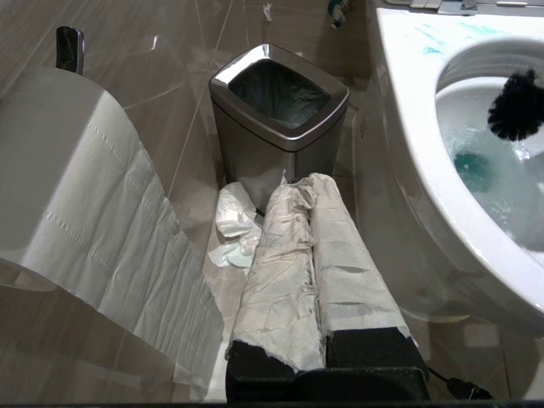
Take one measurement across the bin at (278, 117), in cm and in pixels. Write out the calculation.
Physical span ≈ 27.5 cm
Endpoints: (221, 151), (341, 82)
Span in the image = sqrt((341 - 221)^2 + (151 - 82)^2) = 138 px
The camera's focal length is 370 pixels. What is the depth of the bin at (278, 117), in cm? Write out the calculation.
Distance from the camera = focal length * physical span / span in the image = 370 * 27.5 / 138 = 73.7 cm
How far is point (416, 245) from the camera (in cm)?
46.9
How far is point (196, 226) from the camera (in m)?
0.74
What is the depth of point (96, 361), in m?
0.39
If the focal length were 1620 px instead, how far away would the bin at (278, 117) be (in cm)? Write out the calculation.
Distance from the camera = focal length * physical span / span in the image = 1620 * 27.5 / 138 = 322.8 cm
